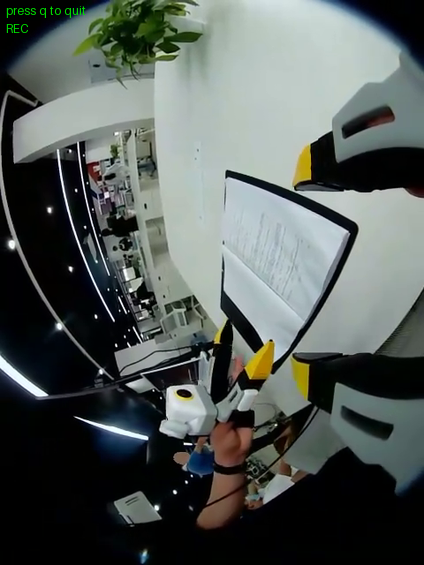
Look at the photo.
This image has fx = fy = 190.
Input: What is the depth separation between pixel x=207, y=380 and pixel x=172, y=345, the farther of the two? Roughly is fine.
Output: 3.6 meters
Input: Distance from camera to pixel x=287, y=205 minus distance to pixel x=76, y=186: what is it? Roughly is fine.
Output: -4.4 meters
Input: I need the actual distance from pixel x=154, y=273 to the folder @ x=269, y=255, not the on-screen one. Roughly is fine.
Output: 2.7 meters
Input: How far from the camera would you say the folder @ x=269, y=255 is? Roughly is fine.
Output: 0.4 meters
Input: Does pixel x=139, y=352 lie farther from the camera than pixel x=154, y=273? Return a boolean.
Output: True
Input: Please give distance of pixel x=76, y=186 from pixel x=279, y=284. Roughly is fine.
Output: 7.3 meters
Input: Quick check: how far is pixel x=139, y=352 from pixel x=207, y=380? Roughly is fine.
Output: 4.9 meters
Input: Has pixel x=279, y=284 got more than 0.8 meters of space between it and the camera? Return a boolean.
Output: False
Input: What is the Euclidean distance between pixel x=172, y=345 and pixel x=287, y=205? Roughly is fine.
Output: 4.1 meters
